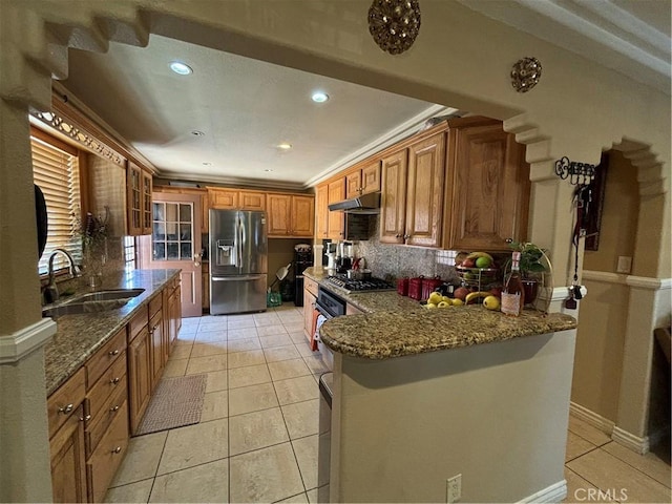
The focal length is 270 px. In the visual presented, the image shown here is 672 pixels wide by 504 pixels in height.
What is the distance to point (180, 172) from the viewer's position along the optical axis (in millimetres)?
4590

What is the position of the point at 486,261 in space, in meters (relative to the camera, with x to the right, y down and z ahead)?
(0.93, 0.06, 1.70)

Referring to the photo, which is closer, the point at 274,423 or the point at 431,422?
the point at 431,422

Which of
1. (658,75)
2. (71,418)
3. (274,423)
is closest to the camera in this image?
(71,418)

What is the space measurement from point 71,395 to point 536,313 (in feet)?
6.93

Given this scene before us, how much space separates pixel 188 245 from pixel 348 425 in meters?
4.33

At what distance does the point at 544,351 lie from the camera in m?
1.40

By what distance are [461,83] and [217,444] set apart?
8.34ft

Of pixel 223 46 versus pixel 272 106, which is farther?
pixel 272 106

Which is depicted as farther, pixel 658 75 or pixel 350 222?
pixel 350 222

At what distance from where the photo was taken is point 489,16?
1162 millimetres

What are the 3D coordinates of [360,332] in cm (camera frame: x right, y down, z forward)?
(10, 31, 106)

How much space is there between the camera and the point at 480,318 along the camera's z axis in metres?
1.29

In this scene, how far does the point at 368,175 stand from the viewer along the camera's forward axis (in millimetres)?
2881

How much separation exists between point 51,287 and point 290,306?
3.72 m

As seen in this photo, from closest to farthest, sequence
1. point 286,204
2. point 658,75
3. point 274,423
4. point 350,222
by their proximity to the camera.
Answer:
1. point 658,75
2. point 274,423
3. point 350,222
4. point 286,204

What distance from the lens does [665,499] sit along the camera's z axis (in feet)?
4.99

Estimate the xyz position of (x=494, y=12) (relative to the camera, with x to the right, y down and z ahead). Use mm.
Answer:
(658, -999, 1144)

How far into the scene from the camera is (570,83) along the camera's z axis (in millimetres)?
1371

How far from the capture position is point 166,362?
9.50 feet

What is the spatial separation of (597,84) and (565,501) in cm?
225

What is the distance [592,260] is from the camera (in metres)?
2.15

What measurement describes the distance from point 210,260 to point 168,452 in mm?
3164
